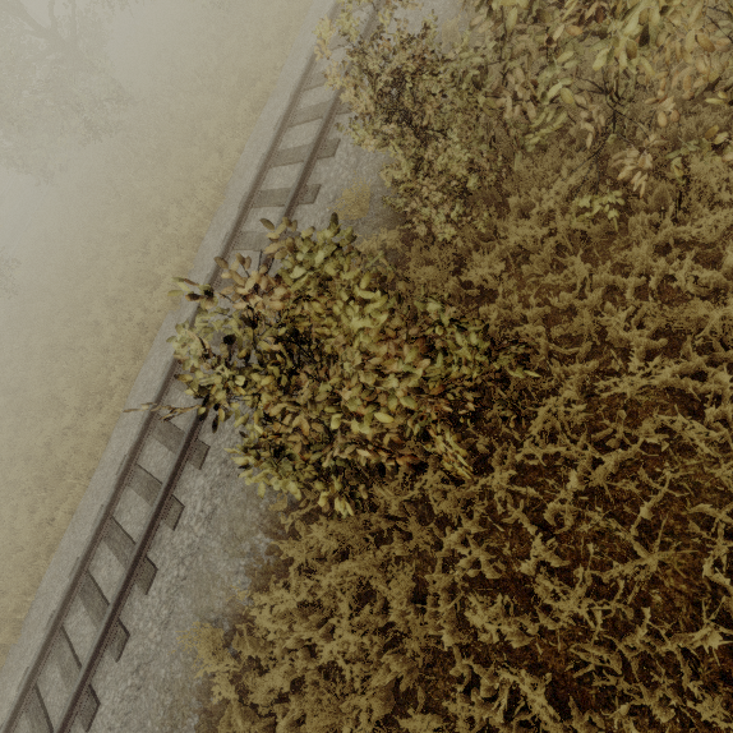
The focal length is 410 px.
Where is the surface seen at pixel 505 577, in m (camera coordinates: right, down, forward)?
(1.54, 2.33, 4.61)

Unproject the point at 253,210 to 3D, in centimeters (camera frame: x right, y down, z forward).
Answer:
(-246, -343, 881)

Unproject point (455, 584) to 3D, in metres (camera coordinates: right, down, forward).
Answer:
(1.04, 2.53, 4.88)

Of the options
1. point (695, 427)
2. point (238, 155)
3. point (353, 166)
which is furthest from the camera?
point (238, 155)

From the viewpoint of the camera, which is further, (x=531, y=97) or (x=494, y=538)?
(x=494, y=538)

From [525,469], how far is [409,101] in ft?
13.8

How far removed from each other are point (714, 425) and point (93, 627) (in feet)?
31.4

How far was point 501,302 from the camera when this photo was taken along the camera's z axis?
18.0 ft

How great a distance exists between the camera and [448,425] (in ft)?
17.7

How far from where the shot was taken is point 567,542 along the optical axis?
4.38 m

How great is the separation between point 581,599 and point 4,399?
18.5 metres

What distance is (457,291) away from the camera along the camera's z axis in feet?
19.5

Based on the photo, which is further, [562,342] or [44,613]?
[44,613]

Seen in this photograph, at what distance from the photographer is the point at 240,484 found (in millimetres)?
6594

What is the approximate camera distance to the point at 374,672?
190 inches

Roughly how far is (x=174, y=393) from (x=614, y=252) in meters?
7.89

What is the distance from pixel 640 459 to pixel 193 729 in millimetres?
6816

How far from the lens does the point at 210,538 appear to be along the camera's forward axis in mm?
6598

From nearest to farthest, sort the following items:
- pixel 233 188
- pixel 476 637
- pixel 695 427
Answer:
1. pixel 695 427
2. pixel 476 637
3. pixel 233 188

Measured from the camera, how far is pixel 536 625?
13.8 feet

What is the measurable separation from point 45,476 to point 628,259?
13.6 metres

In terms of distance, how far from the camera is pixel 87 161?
2001cm

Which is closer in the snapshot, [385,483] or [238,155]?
[385,483]
